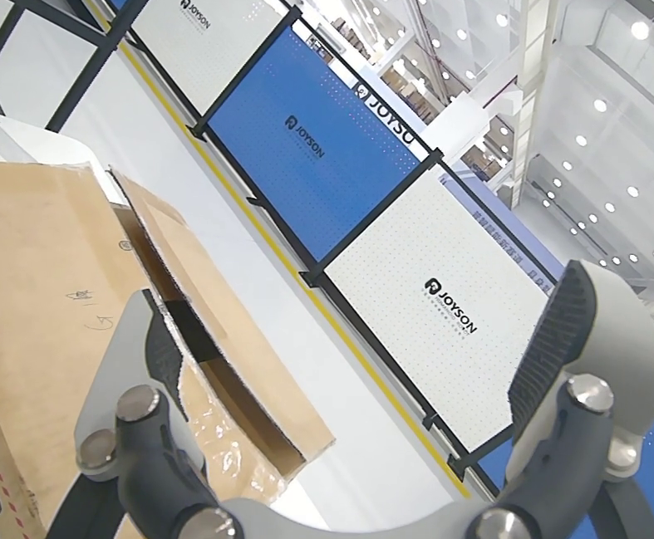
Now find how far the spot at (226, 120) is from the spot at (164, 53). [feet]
2
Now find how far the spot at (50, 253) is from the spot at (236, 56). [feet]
9
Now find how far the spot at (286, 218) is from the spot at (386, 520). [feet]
6
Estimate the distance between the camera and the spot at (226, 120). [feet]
9
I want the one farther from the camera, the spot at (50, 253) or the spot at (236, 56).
spot at (236, 56)
